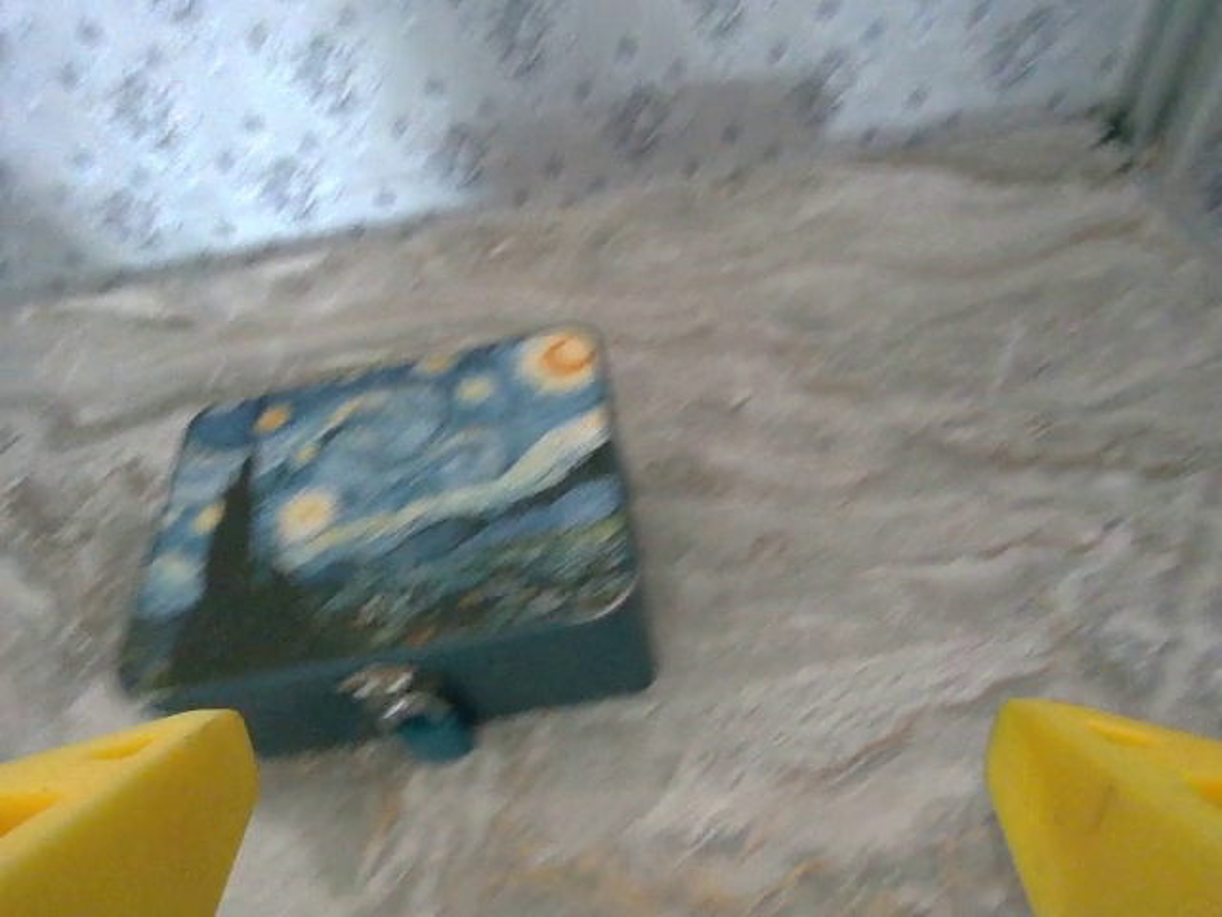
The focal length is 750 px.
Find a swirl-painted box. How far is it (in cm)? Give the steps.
Pixel: (417, 516)
Endpoints: (138, 597), (628, 503)
Size in pixels = sqrt((628 - 138)^2 + (597 - 503)^2) = 499 px
Real size: about 17.3 cm
Distance from the camera = focal length * real size / size in pixels = 750 * 17.3 / 499 = 26.0 cm
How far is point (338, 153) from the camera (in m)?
0.469
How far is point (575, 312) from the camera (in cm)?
42.0
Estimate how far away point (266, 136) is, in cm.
45.9
